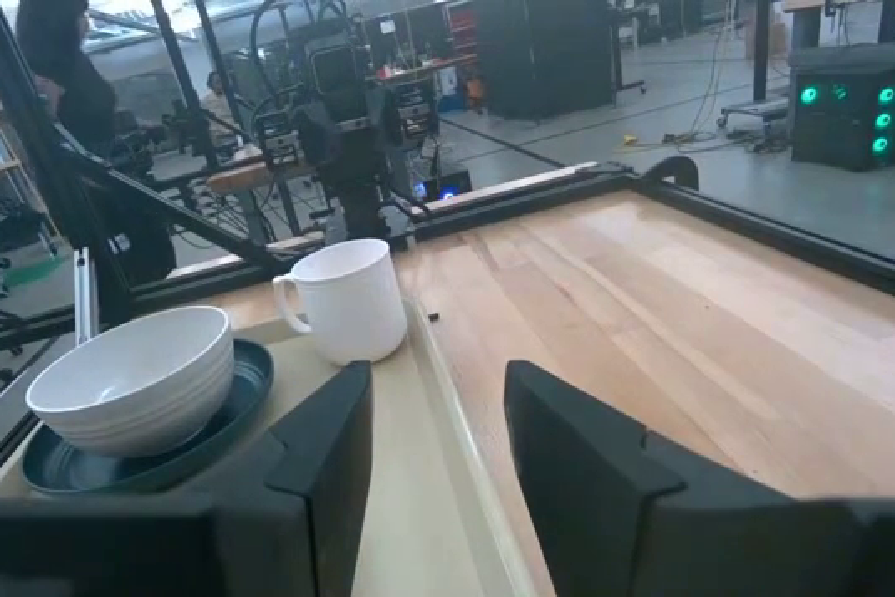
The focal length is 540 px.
the teal plate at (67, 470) vertical misalignment, end effector frame = Down by 0.214 metres.
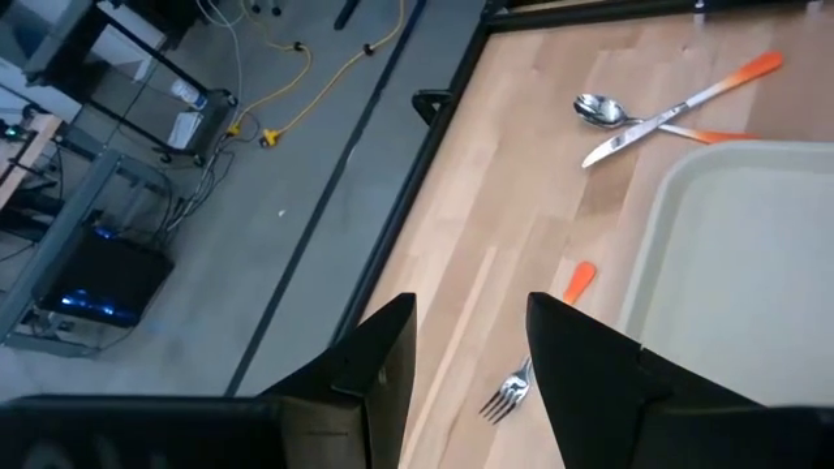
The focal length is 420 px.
the fork at (514, 390) vertical misalignment, end effector frame = Down by 0.254 metres.
